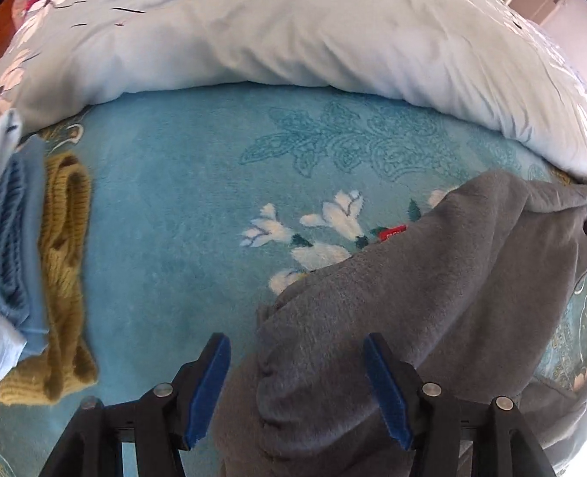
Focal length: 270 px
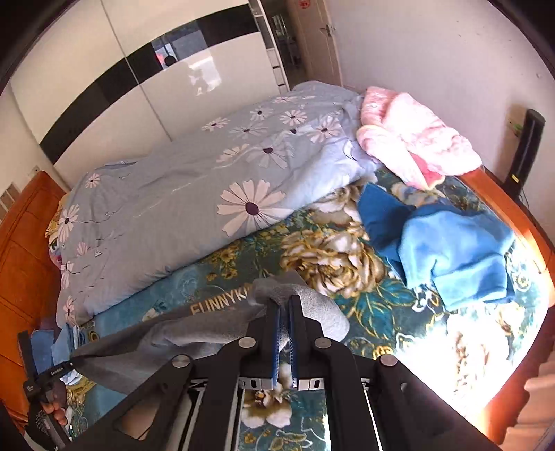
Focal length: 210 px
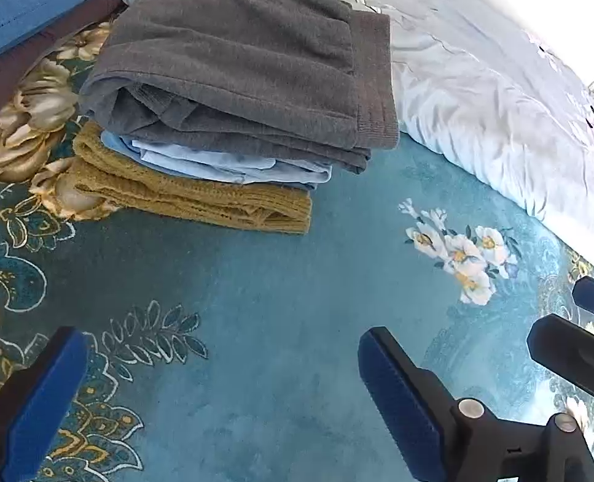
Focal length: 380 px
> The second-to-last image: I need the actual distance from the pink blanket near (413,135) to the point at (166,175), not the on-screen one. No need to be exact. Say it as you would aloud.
One hundred two centimetres
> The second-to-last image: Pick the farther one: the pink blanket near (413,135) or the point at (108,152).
The point at (108,152)
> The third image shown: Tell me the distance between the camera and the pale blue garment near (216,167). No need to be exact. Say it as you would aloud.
Thirty-six centimetres
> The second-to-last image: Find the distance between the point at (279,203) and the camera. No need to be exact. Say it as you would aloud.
Fifty-three centimetres
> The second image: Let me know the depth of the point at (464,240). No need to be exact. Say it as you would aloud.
Thirty-one centimetres
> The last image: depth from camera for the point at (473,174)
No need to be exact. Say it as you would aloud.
Fifty-nine centimetres
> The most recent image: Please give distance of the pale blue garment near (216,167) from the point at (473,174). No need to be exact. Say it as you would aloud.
Forty-five centimetres
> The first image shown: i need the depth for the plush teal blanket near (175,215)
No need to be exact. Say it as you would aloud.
Sixteen centimetres
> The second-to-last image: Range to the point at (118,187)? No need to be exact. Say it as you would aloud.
One hundred one centimetres
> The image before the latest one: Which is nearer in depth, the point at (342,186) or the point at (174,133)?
The point at (342,186)
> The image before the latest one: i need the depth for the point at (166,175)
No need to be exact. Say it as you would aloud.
Eighty-seven centimetres
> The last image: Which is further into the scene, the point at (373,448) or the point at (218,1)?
The point at (373,448)
